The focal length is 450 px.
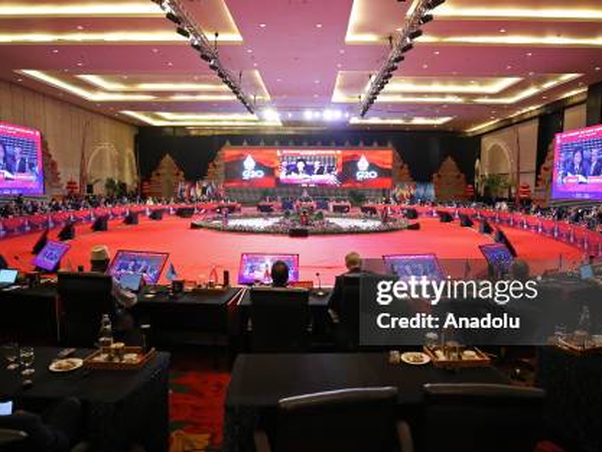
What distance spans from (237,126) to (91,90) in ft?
34.2

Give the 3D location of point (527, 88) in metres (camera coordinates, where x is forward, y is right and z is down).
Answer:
(16.43, 7.97, -4.84)

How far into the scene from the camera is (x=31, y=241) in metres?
10.5

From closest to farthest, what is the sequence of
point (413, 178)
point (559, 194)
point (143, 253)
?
point (143, 253) < point (559, 194) < point (413, 178)

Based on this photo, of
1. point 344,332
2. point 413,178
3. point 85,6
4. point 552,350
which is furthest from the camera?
point 413,178

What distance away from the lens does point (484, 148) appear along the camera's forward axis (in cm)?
2732

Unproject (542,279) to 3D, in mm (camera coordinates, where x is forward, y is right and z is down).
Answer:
(4461, 2299, 511)

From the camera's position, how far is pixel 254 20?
858 centimetres

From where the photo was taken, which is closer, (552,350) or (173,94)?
(552,350)

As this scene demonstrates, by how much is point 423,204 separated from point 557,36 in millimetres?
11244

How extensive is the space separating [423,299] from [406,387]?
227cm

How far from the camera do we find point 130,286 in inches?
173

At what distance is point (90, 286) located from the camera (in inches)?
137

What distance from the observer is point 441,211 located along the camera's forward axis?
17.8 m

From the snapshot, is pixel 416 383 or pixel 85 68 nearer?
pixel 416 383

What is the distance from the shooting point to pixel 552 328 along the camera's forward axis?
3.91m

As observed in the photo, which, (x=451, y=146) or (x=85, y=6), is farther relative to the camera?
(x=451, y=146)

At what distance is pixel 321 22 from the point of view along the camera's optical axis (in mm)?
8699

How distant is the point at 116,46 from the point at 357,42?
5.54m

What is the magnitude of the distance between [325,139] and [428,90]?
415 inches

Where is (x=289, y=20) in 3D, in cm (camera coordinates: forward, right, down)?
(858, -23, -387)

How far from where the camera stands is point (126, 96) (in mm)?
17369

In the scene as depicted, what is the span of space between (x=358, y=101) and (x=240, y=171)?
9.11 metres
